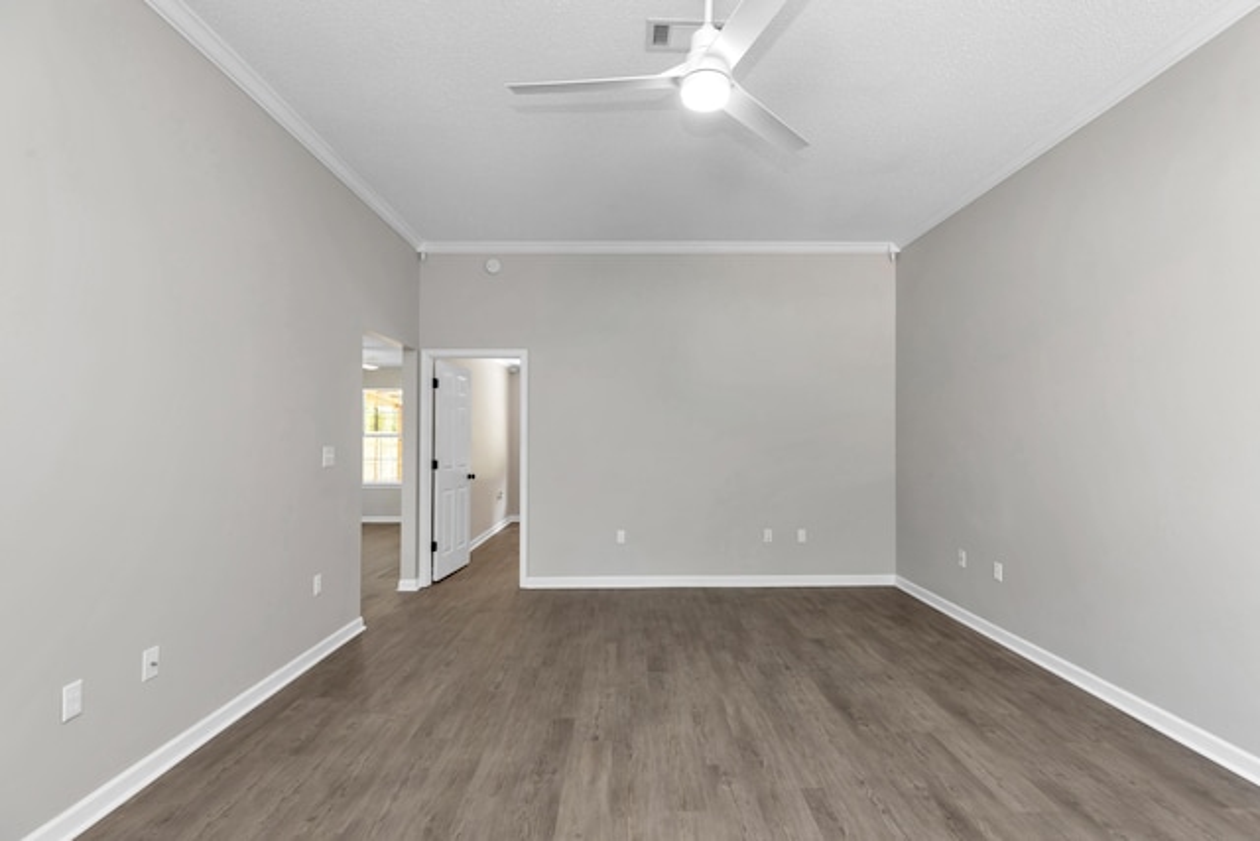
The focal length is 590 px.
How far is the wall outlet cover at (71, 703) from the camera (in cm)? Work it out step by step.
Endpoints: (72, 681), (71, 719)
True size ≈ 12.3 cm
Size in the image = √((72 - 71)² + (719 - 681)²) = 38 px
Depth = focal length · true size / size in the image = 590 · 12.3 / 38 = 191.0 cm
